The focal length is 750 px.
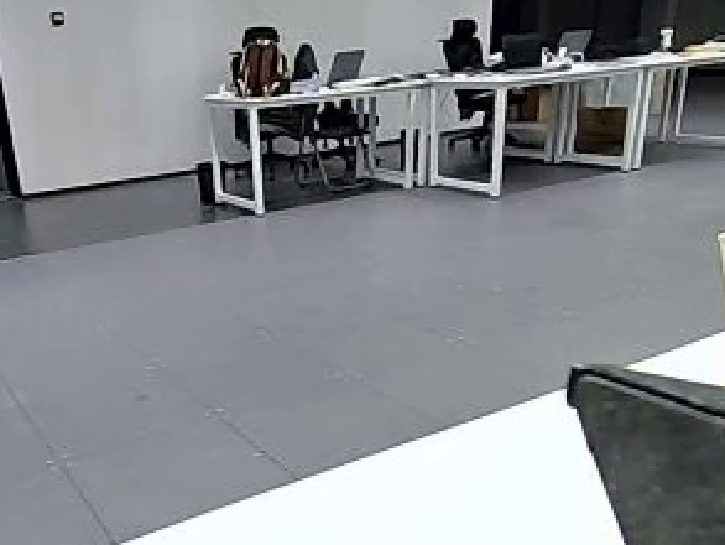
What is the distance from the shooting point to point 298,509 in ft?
1.699

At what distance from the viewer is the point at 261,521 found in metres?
0.500

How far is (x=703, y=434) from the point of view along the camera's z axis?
2.98 inches

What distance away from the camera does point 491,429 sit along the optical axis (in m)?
0.642
